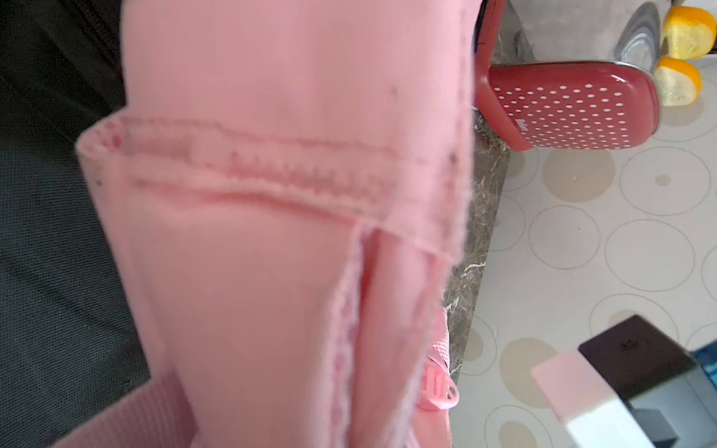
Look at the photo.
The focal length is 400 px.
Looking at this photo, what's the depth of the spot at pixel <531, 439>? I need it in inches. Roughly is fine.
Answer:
The range from the camera to the spot at pixel <531, 439> is 31 inches.
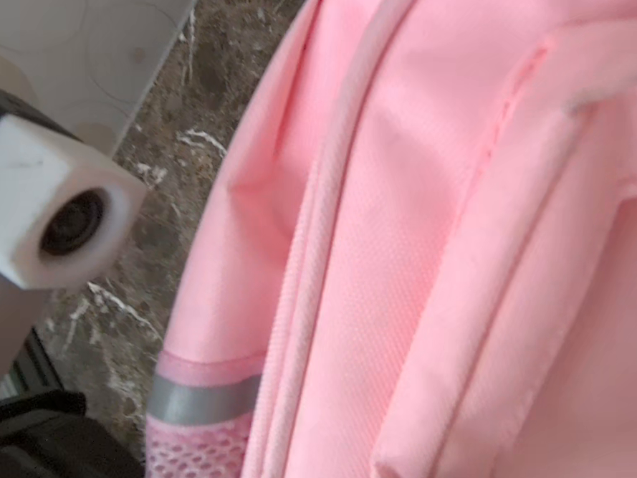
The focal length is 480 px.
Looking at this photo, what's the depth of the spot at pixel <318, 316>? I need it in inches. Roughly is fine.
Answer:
The range from the camera to the spot at pixel <318, 316> is 4 inches.
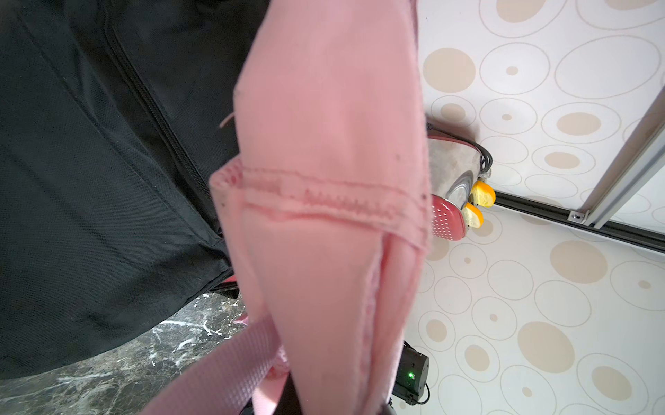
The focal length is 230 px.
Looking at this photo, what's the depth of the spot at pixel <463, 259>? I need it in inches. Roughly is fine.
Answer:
The range from the camera to the spot at pixel <463, 259> is 30 inches.
